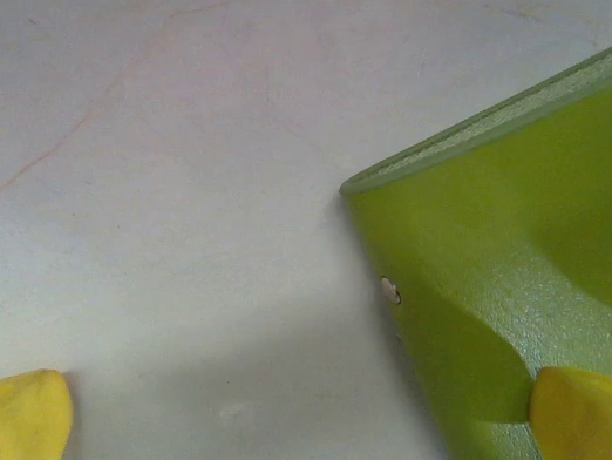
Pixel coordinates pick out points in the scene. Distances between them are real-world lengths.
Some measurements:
The straight-line distance between the point at (94, 397) and the point at (76, 433) is 0.4 inches.
Measured in 3D, the distance from the point at (252, 458) to the point at (381, 119) is 3.1 inches.
The distance from the camera to the point at (5, 278) is 3.6 inches.
